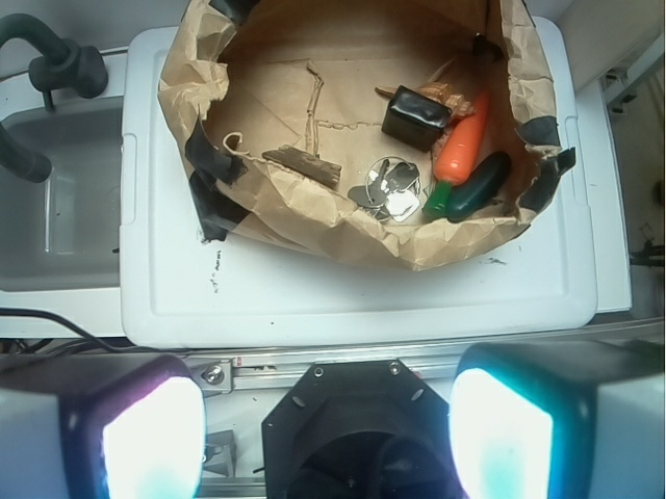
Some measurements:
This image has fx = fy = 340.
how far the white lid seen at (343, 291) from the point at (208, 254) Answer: 0.122 metres or so.
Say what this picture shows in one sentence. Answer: An open brown paper bag holding a carrot-like object, a dark green object, a black block and other small items sits on a white plastic surface beside a grey sink.
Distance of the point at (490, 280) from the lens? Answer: 0.292 metres from the camera.
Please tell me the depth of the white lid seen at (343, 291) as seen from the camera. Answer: It's roughly 0.293 metres from the lens.
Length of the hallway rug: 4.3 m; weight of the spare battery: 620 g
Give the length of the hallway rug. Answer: 4.3 m
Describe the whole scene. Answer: A brown paper bag with black tape on its rim lies open on a white plastic surface, with a grey sink and dark faucet to the left. Inside are an orange carrot-like object with a green end, a dark green elongated object, a shiny black block, a brown piece that looks like wood, some flat metallic pieces on a ring and a few other small items. Parts of the gripper with bright glowing areas are visible along the bottom edge.
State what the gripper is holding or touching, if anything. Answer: The gripper doesn't appear to be holding or touching anything.
